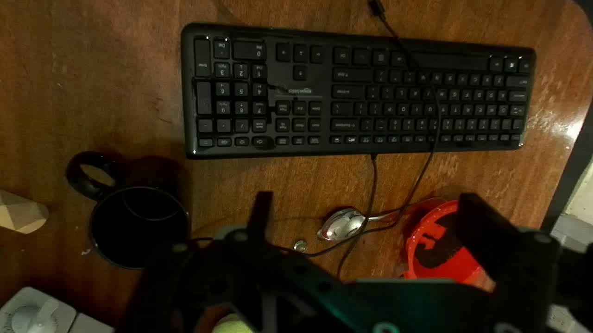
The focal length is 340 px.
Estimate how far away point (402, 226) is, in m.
0.497
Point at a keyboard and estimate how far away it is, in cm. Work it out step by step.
Position in the image: (295, 93)
Edge pixels: (358, 35), (358, 153)
Size in the image = 153 - 35 = 118 px
Real size ≈ 13.6 cm
Distance from the camera = focal length · real size / size in the image = 340 · 13.6 / 118 = 39.2 cm
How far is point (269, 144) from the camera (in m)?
0.382
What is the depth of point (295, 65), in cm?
36.7
